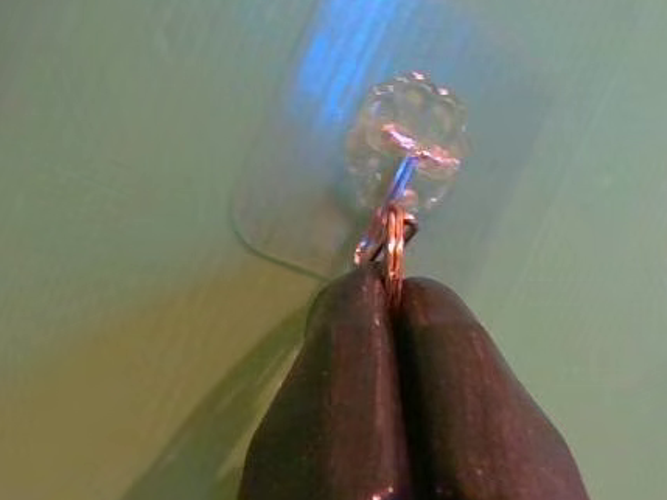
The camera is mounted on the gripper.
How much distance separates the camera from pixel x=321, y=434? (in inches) 2.5 in
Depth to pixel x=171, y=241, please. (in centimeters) 9.9 cm
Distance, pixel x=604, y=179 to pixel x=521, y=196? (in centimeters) 2.2 cm
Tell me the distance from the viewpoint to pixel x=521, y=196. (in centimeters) 12.4 cm
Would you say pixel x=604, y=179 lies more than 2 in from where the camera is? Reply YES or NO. YES
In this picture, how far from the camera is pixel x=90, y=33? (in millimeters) 87 mm
